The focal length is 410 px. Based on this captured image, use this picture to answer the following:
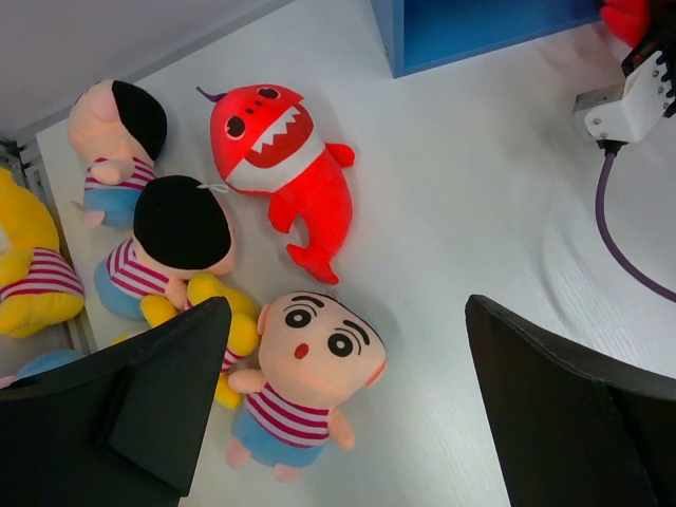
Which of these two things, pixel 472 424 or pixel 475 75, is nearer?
pixel 472 424

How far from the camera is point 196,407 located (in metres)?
0.120

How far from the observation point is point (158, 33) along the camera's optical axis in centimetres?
53.3

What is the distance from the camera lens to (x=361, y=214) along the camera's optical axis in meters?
0.474

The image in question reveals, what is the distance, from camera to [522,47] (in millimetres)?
492

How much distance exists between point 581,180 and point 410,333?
0.252m

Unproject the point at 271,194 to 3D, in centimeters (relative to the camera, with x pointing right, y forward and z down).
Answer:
(-7.6, 44.2, -6.3)

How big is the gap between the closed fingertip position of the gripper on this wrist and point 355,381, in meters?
0.238

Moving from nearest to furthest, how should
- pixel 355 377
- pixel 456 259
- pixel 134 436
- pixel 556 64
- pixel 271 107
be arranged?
pixel 134 436 → pixel 355 377 → pixel 271 107 → pixel 456 259 → pixel 556 64

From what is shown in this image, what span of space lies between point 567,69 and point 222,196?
436mm

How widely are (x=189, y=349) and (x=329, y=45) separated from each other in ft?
1.666

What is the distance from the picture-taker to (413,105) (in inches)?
19.47

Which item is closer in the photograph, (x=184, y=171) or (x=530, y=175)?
(x=530, y=175)

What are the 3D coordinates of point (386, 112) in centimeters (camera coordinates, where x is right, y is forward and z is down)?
(5.2, 49.7, -17.1)

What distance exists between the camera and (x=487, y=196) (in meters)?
0.459

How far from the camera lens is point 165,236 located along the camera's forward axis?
0.415 meters

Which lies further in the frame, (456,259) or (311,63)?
(311,63)

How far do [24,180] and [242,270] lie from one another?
359 mm

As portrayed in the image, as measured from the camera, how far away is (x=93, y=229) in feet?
1.694

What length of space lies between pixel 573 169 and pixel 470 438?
308mm

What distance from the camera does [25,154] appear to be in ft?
1.893

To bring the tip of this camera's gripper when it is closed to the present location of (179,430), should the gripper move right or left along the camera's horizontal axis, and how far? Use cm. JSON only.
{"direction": "left", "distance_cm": 4.4}

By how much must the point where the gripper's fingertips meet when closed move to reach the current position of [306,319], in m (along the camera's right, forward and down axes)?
(-0.034, 0.223, 0.040)

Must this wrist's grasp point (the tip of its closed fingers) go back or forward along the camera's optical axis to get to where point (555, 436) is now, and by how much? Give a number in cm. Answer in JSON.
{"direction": "back", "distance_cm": 6.4}

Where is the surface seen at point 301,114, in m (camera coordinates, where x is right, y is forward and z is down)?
(-0.043, 0.421, -0.143)

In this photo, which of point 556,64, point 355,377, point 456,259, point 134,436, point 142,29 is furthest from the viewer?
point 142,29

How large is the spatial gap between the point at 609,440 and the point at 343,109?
1.601 feet
